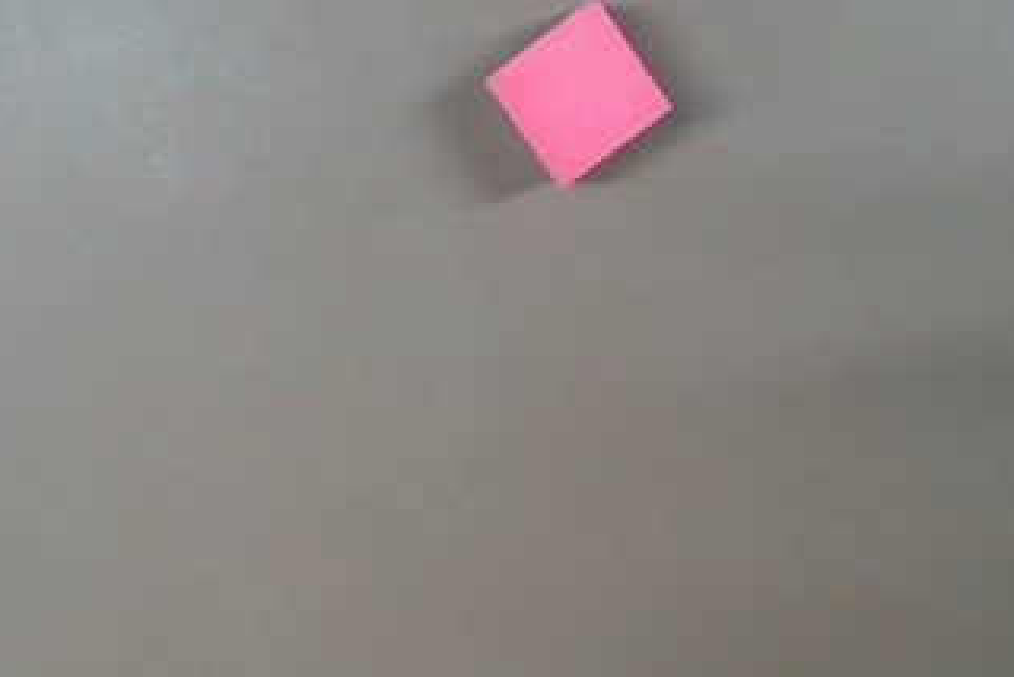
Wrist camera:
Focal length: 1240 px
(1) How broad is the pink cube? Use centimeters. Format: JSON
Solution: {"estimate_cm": 6}
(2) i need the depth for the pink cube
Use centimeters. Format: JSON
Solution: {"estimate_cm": 55}
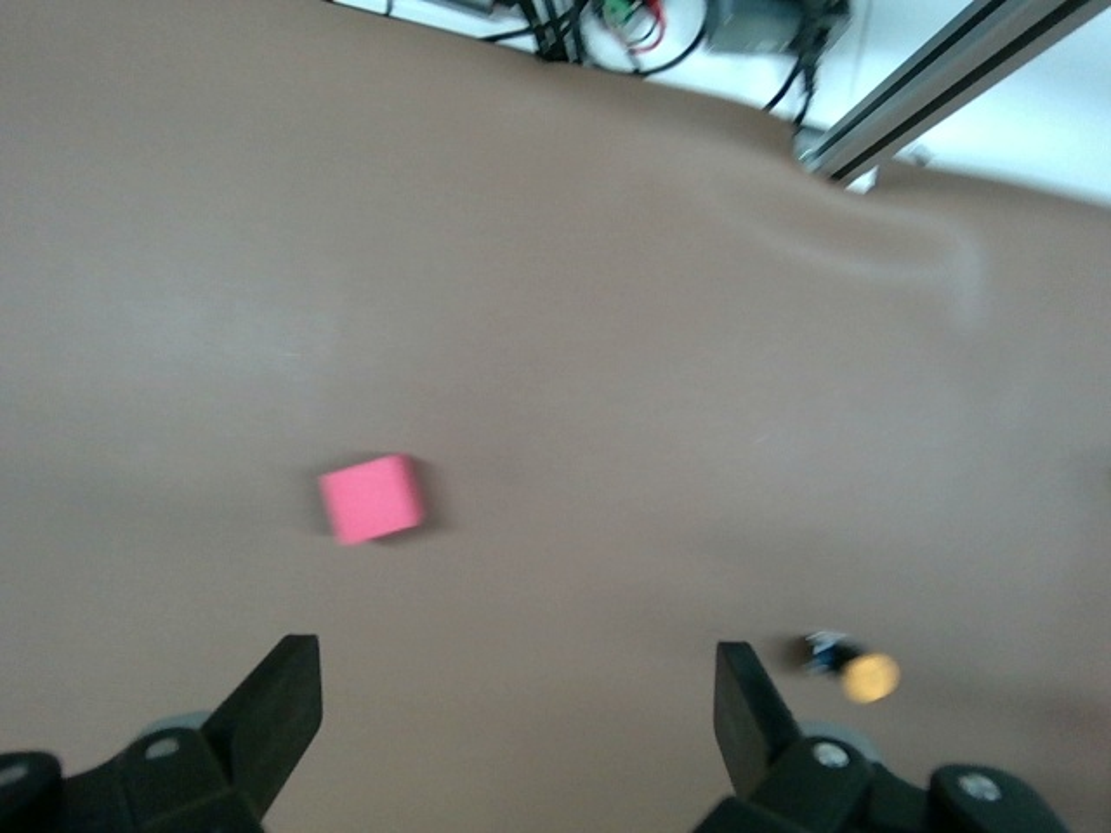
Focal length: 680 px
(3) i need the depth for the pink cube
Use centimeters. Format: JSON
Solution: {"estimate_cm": 55}
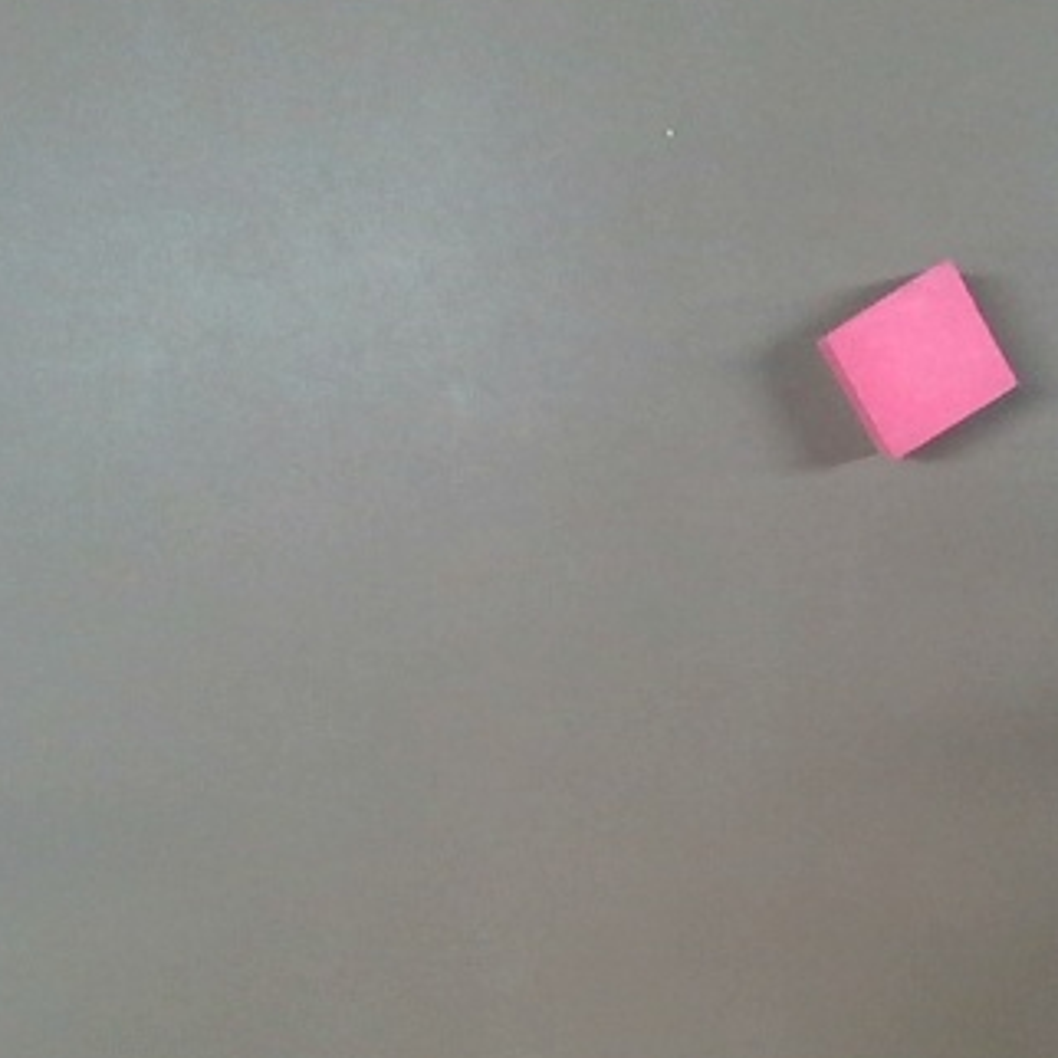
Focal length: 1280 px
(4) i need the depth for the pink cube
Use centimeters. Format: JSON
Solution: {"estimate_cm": 53}
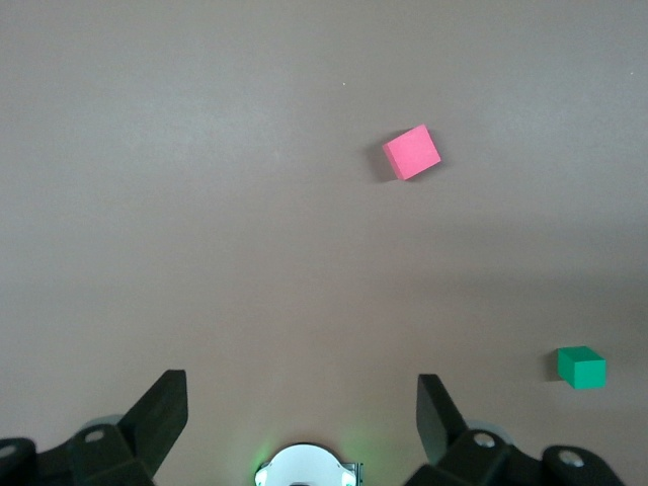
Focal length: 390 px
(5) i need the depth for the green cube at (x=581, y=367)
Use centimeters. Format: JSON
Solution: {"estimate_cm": 63}
